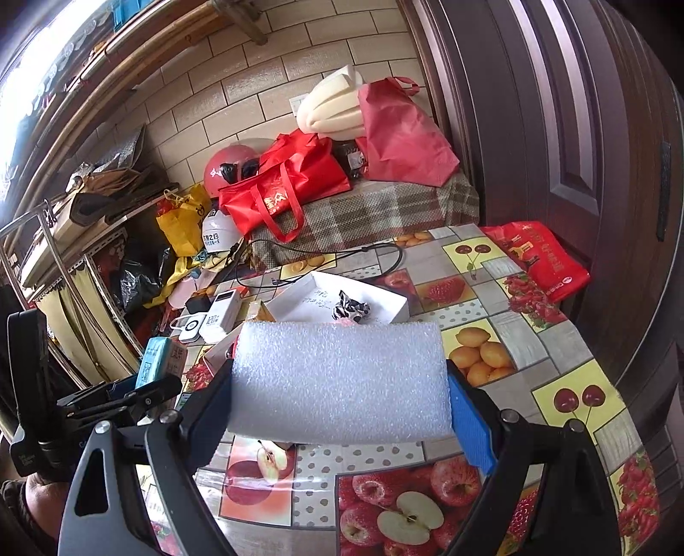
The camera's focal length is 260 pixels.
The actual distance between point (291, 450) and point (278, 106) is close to 111.8 cm.
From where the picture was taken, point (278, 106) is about 85.6 cm away.
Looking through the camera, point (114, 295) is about 85.7 cm away.
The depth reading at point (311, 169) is 70.5 cm.
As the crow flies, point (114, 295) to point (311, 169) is 100.5 cm.
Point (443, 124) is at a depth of 72.6 cm.
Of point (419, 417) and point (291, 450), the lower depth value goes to point (419, 417).
